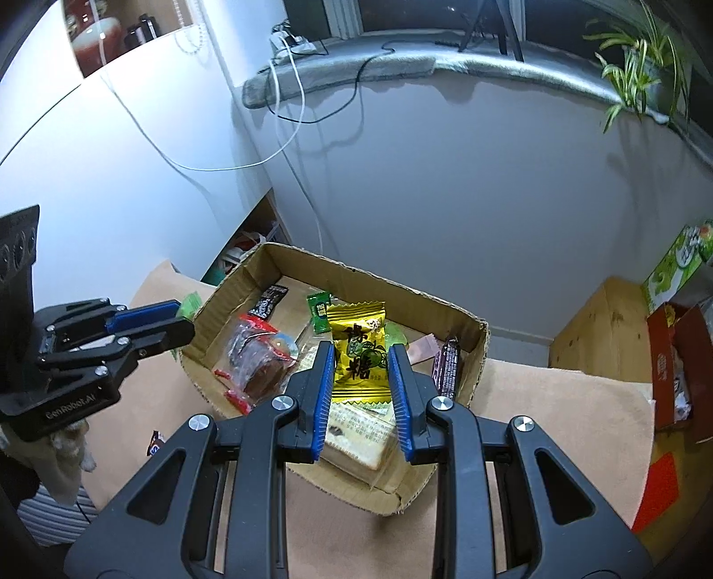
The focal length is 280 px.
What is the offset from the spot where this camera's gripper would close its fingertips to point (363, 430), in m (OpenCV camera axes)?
(0.003, 0.077, 0.058)

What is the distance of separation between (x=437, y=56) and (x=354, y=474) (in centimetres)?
55.5

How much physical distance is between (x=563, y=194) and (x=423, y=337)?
44.3cm

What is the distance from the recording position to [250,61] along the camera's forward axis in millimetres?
474

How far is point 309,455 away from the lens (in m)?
0.064

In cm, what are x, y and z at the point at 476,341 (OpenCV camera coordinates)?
(10.2, 5.2, 21.8)

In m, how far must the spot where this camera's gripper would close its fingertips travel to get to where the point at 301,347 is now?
0.159

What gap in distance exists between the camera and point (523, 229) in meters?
0.526

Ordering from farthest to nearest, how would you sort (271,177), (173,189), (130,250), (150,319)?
(271,177)
(173,189)
(130,250)
(150,319)

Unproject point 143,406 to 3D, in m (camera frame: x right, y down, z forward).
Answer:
(-0.290, 0.170, 0.256)

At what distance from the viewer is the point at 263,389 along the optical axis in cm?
22.0

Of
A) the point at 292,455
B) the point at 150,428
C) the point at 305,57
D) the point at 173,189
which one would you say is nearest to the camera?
the point at 292,455

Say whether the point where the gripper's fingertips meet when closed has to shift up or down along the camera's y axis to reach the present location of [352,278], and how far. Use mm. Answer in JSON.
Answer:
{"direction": "up", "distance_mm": 39}

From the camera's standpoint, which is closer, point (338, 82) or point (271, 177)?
point (338, 82)

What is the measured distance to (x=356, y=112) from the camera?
46.3 cm

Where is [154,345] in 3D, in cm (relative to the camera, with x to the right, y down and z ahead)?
(-11.2, 3.6, 11.8)

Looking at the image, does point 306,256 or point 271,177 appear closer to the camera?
point 306,256

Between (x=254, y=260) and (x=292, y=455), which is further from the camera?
(x=254, y=260)

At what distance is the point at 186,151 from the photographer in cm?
43.4

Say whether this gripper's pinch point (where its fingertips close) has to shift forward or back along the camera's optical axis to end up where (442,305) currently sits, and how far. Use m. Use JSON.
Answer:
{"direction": "forward", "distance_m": 0.086}

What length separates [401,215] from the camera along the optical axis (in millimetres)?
643

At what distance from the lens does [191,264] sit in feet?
1.713

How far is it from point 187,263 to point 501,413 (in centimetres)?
60.8

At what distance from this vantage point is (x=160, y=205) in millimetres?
414

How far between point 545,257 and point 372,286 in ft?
1.773

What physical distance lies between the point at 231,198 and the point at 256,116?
208 millimetres

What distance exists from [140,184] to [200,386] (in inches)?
15.71
